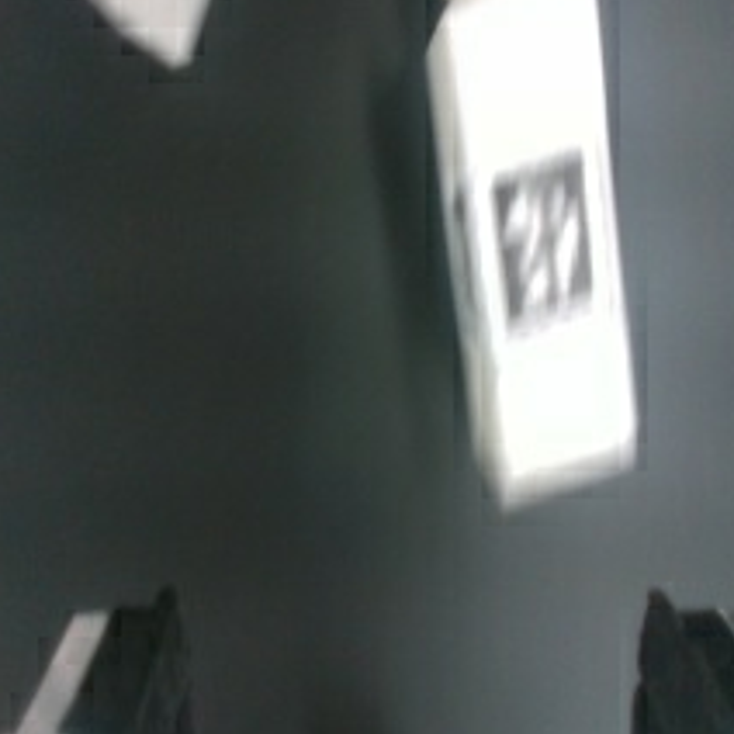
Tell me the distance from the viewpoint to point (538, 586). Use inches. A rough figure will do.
7 in
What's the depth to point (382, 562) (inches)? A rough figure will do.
7 in
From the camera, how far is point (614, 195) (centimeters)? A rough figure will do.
16 cm
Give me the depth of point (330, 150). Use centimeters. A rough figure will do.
15 cm
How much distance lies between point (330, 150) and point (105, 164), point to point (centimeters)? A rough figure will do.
6 cm
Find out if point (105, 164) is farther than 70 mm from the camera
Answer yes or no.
yes
